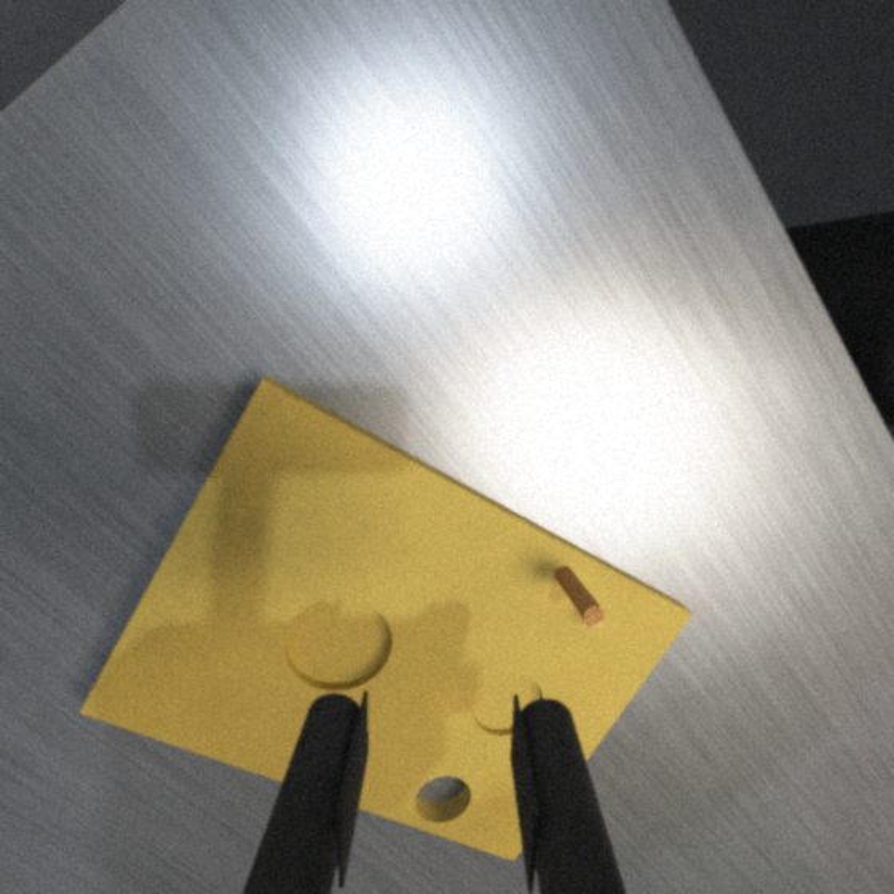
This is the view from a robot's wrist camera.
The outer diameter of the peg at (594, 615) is 0.6 cm.
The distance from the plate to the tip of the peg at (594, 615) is 2.6 cm.
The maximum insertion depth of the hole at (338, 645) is 0.4 cm.
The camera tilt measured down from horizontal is 73°.
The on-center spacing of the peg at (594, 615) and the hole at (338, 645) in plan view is 8.1 cm.
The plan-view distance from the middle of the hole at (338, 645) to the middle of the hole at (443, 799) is 8.0 cm.
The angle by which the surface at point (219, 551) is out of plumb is 90°.
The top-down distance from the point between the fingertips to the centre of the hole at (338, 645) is 3.6 cm.
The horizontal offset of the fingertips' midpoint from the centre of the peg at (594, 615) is 5.4 cm.
